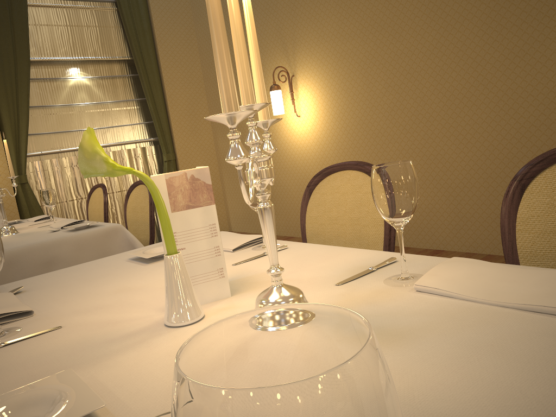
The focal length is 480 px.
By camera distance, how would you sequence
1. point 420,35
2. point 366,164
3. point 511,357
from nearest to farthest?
point 511,357 < point 366,164 < point 420,35

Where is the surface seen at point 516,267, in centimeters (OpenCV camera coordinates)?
(42, 10, 85)

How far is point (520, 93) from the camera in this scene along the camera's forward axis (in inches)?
125

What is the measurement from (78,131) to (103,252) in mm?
3315

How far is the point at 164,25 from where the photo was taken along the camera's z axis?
5823mm

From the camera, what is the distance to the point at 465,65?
344 cm

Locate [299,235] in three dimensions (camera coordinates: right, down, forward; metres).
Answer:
(0.24, 0.30, 5.28)

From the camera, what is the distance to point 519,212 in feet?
3.82

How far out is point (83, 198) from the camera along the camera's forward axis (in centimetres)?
544

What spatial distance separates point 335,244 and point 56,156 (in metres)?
4.52

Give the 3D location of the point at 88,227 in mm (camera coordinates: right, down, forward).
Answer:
(-1048, 104, 2667)

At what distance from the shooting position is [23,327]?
1.01 metres

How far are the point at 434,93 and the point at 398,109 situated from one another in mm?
358

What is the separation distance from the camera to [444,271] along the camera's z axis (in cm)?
87

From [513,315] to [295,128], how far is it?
4.39 metres

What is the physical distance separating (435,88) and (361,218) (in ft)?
8.00

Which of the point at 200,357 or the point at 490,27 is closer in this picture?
the point at 200,357

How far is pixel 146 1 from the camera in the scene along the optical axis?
5714 millimetres

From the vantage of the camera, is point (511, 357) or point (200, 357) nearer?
point (200, 357)

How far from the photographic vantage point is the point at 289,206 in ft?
17.5

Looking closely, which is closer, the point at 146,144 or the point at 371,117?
the point at 371,117

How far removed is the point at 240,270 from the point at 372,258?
328 millimetres

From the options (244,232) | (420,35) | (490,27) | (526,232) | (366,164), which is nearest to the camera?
(526,232)
